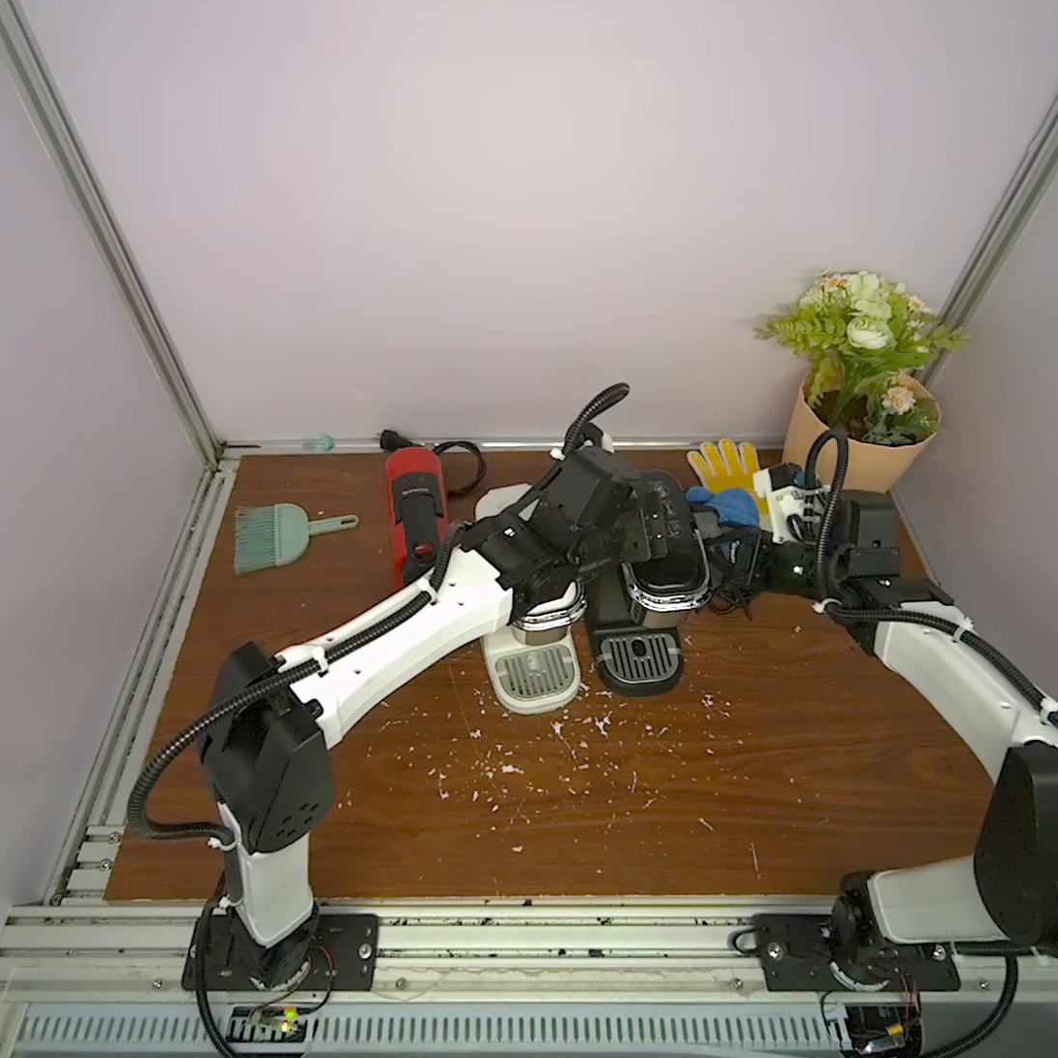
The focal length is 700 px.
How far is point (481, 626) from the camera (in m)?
0.56
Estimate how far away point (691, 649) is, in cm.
98.0
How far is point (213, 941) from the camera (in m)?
0.76
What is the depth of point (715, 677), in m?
0.96
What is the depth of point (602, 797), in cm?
85.8
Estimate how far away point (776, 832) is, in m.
0.83
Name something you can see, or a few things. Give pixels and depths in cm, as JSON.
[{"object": "red coffee machine", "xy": [418, 489], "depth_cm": 91.3}, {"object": "black power cord", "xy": [388, 439], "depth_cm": 124.2}]
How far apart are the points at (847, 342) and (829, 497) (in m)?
0.35
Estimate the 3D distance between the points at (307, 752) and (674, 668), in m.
0.61
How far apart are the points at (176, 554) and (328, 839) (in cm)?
56.7
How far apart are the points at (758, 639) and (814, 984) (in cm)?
40.6
